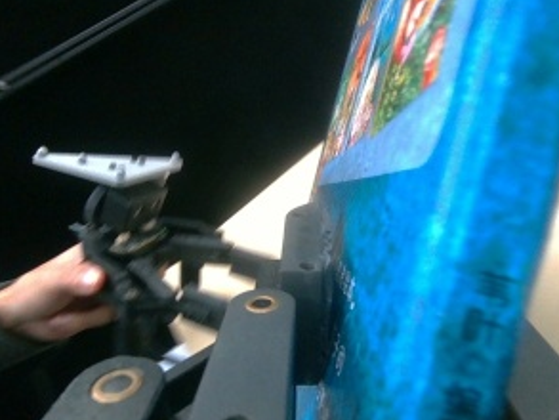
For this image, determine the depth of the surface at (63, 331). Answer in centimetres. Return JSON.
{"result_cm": 33.5}

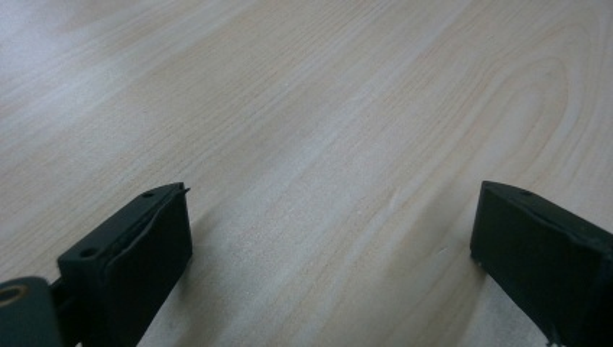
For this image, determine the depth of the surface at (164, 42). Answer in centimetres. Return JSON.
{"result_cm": 15.1}

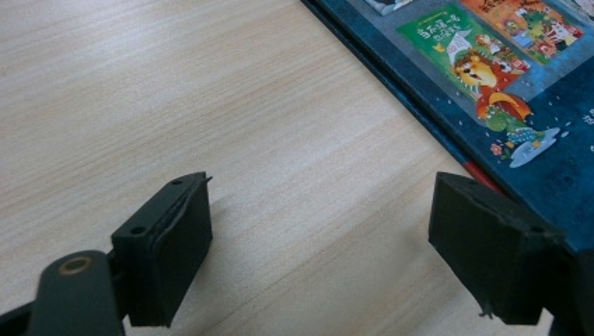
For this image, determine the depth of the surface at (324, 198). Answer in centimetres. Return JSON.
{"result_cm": 12.2}

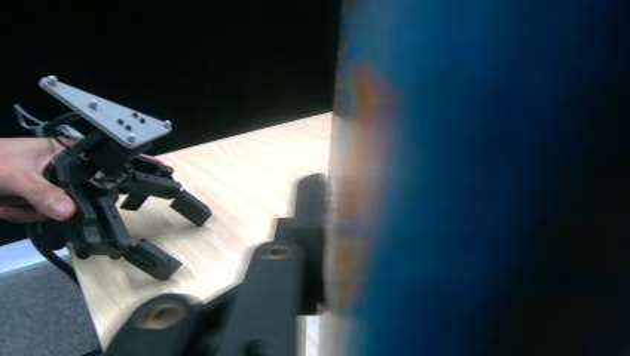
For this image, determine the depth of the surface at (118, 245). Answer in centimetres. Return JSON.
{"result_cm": 24.9}

